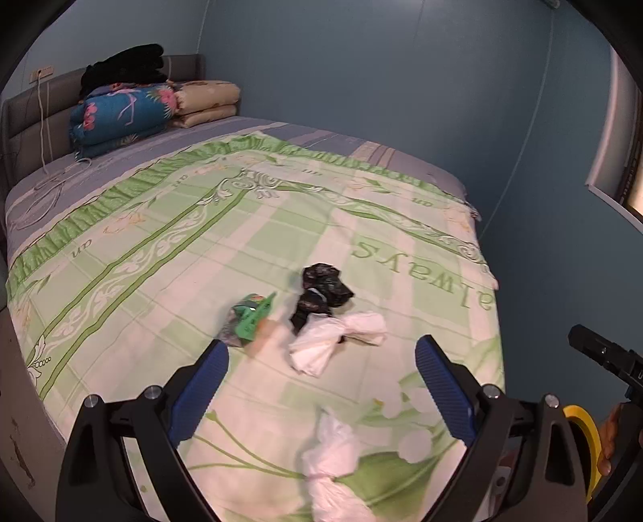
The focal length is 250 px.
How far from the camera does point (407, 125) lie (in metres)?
1.304

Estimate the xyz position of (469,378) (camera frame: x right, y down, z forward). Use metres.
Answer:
(0.056, 0.040, 0.075)

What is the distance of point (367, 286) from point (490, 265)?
3.963 feet

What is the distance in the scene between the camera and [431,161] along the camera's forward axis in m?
1.373

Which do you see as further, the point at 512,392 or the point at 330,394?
the point at 512,392

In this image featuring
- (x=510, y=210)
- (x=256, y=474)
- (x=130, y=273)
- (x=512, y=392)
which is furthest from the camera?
(x=510, y=210)

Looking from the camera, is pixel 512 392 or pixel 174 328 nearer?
pixel 174 328

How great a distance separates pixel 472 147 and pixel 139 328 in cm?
174.7

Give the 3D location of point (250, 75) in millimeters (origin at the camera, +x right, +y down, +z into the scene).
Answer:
(-563, -1559, 1425)

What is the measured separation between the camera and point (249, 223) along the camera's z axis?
500 mm

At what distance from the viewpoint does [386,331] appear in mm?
336

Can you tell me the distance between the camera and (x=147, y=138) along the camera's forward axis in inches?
39.47

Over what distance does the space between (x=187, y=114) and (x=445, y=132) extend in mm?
1654

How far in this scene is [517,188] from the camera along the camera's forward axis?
3.468 ft

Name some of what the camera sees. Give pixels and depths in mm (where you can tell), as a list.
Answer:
- window sill [611,192]
- knotted white bag [336,341]: 309 mm
- green bedspread [201,249]: 421 mm
- green wrapper [251,315]: 272 mm
- black crumpled bag [324,291]: 354 mm

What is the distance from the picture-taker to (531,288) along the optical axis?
28.64 inches

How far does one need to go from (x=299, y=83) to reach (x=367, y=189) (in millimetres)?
1325

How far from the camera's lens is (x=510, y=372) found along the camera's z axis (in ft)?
2.160
